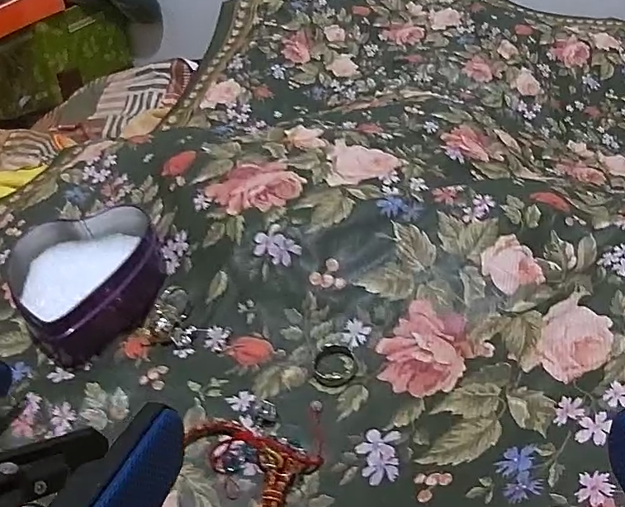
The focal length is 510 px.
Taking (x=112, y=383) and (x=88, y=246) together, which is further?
(x=88, y=246)

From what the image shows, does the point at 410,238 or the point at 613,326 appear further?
the point at 410,238

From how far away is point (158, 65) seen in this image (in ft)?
3.597

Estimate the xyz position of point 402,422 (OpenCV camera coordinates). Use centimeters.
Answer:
(3.7, 7.2, 20.6)

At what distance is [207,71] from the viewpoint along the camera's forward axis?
676mm

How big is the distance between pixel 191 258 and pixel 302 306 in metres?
0.081

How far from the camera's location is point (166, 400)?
0.231 m

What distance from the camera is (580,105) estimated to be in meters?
0.602

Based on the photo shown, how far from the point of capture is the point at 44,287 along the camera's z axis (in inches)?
10.64

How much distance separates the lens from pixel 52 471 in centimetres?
13.5

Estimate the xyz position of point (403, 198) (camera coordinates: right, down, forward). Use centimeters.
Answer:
(5.2, -3.2, 29.0)

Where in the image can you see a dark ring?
[336, 363]

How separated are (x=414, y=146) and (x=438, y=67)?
0.312 metres

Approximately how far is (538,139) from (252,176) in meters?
0.378

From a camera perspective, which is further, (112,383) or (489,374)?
(112,383)

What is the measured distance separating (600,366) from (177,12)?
182.1 cm

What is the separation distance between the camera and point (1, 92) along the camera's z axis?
1497 millimetres

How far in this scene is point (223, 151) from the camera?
1.180 ft
